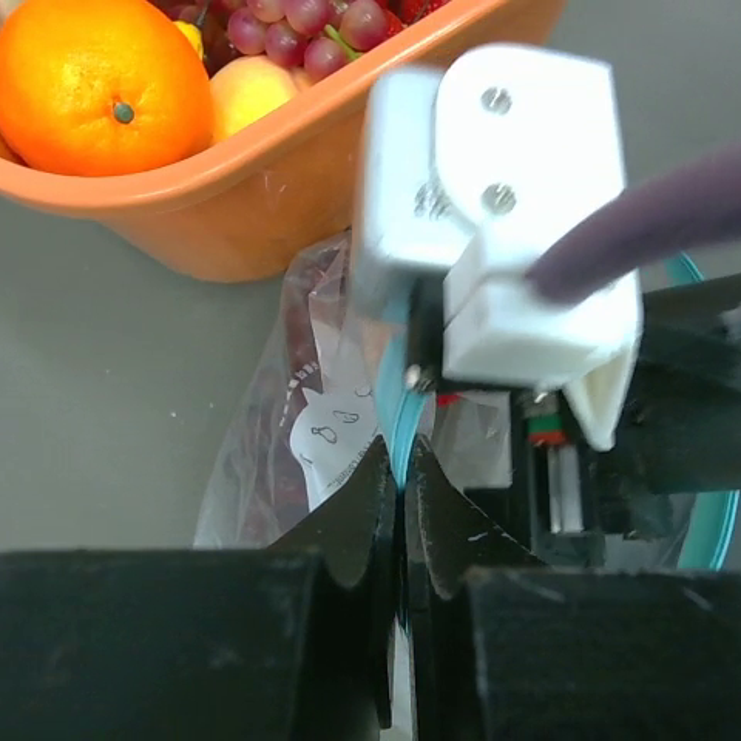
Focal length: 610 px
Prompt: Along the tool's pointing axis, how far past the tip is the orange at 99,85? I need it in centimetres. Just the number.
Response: 11.8

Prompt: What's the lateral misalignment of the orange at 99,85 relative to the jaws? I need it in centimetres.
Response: 10.1 to the left

